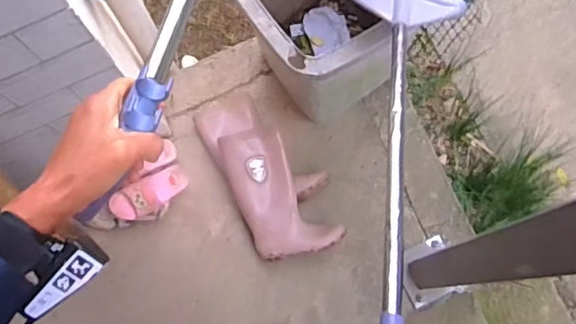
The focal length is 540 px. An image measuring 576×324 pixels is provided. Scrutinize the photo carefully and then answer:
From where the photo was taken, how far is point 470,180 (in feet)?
5.62

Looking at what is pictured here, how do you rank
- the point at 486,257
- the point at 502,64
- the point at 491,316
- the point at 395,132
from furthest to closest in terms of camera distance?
the point at 502,64
the point at 491,316
the point at 486,257
the point at 395,132

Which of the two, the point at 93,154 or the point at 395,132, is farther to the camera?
the point at 395,132

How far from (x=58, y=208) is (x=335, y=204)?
1032 mm

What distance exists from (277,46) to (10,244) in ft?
2.27

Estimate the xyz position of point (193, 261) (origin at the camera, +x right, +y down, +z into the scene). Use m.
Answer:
(-0.237, 0.250, 1.346)

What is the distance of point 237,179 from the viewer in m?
1.30

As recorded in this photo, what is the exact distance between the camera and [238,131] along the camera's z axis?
4.392ft

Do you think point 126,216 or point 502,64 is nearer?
point 126,216

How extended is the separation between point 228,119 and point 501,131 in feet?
2.96

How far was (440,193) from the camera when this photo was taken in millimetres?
1345

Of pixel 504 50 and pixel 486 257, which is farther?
pixel 504 50

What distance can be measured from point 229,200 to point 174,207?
140 mm

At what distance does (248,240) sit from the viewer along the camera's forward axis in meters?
1.34

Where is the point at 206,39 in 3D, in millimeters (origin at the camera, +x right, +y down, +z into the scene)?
(-278, -414, 1849)

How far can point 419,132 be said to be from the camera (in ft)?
4.51

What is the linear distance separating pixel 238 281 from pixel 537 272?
0.81m

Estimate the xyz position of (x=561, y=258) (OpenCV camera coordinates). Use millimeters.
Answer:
(303, 107, 605)

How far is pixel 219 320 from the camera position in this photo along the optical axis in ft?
4.38

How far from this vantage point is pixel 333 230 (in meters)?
1.30

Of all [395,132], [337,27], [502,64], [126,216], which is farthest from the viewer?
[502,64]

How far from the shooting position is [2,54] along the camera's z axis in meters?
0.82

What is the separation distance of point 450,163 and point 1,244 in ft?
5.13
